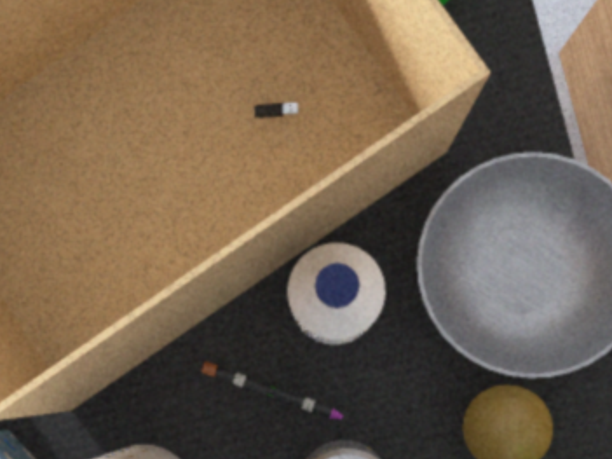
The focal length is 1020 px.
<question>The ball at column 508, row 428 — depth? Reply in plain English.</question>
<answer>The ball at column 508, row 428 has a depth from the camera of 767 millimeters.</answer>
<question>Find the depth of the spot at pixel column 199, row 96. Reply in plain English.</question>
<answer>From where the picture was taken, the spot at pixel column 199, row 96 is about 872 millimeters away.</answer>
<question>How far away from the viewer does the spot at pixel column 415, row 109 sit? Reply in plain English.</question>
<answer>The spot at pixel column 415, row 109 sits 849 millimeters from the camera.</answer>
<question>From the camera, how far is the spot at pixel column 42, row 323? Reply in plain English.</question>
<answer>The scene depth at the spot at pixel column 42, row 323 is 846 millimeters.</answer>
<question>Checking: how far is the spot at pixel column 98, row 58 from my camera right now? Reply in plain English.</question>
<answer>Measured from the camera, the spot at pixel column 98, row 58 is 879 millimeters away.</answer>
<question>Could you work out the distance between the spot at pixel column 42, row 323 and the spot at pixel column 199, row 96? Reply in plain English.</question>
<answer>The Euclidean distance from the spot at pixel column 42, row 323 to the spot at pixel column 199, row 96 measures 233 millimeters.</answer>
